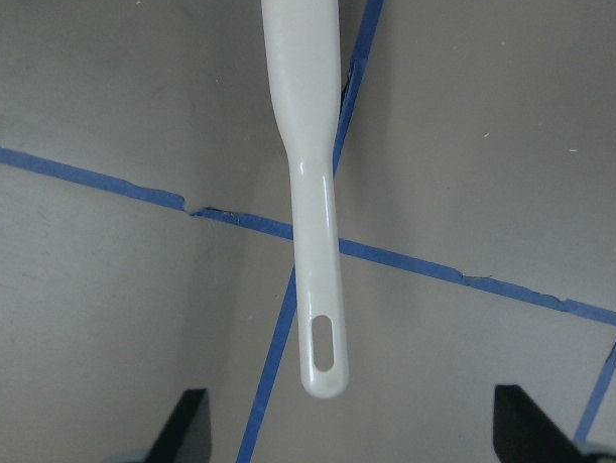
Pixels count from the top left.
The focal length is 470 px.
Which is the more faraway one, the point at (135, 56) or the point at (362, 397)?
[a] the point at (135, 56)
[b] the point at (362, 397)
Answer: b
How far back from the lens is the point at (395, 318)?
[a] 46.4 cm
[b] 32.3 cm
[c] 66.6 cm
Answer: b
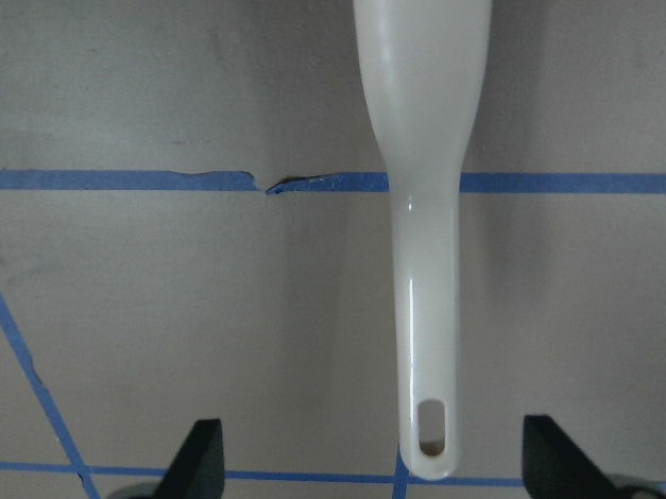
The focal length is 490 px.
How far back from the lens is the point at (217, 67)?
[a] 19.8 cm
[b] 9.1 cm
Answer: a
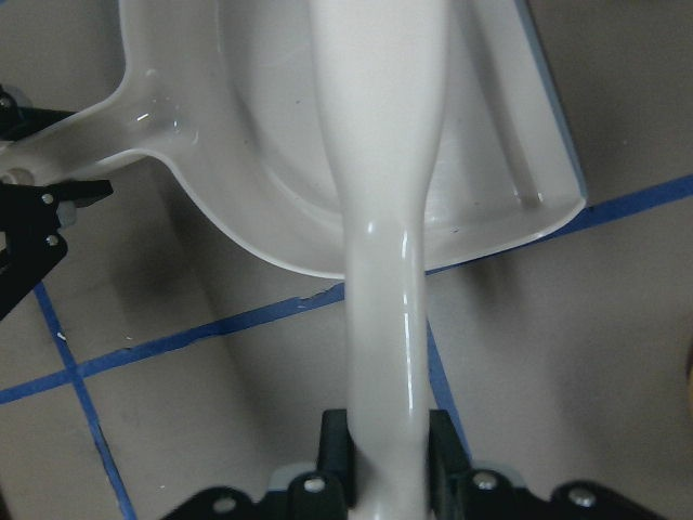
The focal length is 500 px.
How far back from the lens is the point at (543, 101)?
[a] 13.1 cm
[b] 24.1 cm
Answer: b
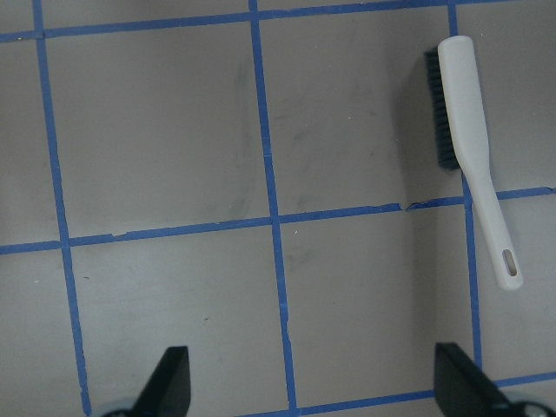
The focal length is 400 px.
How far back from the lens is the point at (393, 115)?
[a] 83.0 cm
[b] 48.2 cm
Answer: b
